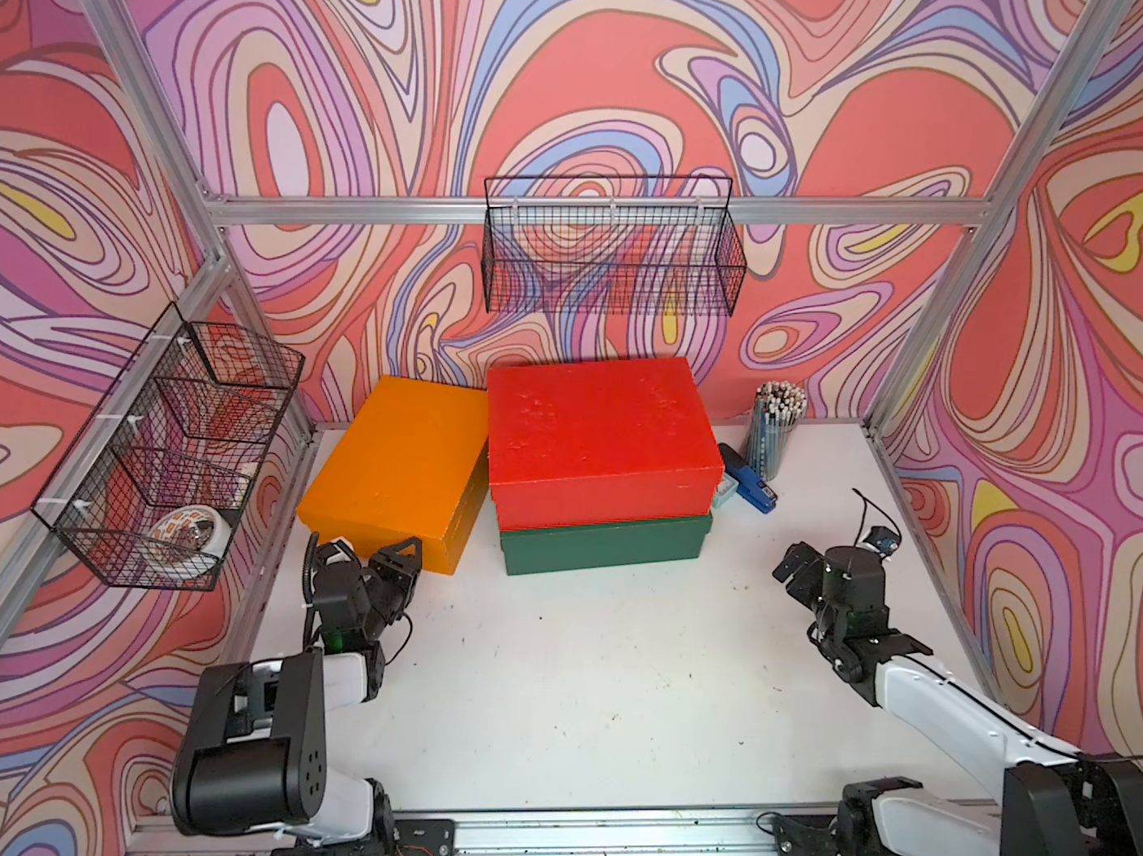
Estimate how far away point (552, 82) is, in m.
0.810
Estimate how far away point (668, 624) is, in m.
0.957
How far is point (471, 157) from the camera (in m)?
0.879
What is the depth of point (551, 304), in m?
1.069
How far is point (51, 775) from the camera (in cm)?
64.5
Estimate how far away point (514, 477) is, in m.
0.847
